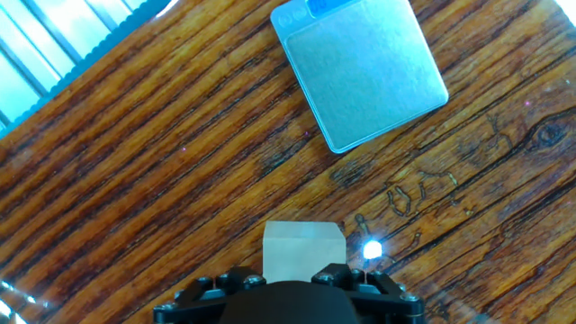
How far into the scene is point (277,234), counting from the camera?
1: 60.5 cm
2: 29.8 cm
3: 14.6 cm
2
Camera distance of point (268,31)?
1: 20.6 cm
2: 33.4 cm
2
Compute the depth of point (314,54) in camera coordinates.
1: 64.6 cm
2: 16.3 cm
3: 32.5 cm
3
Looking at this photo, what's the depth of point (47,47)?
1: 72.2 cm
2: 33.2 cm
2
